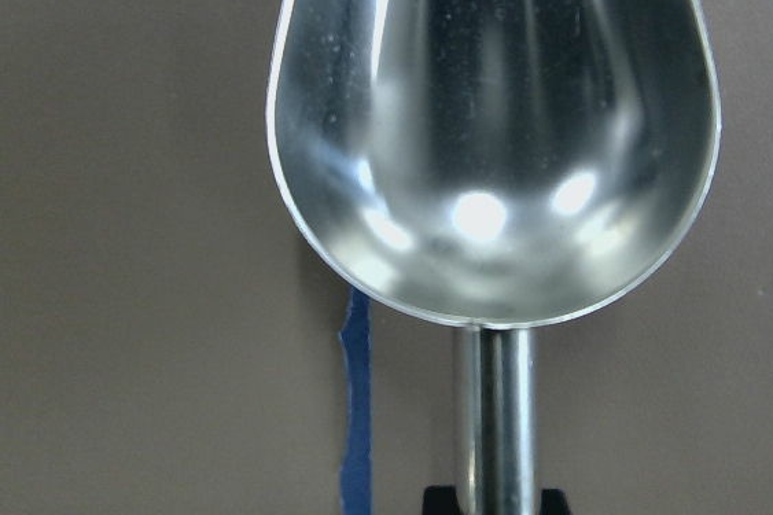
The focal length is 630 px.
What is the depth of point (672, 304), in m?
0.19
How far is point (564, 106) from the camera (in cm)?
15.4
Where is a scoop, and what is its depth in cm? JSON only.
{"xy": [492, 116], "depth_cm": 15.6}
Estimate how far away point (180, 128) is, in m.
0.20
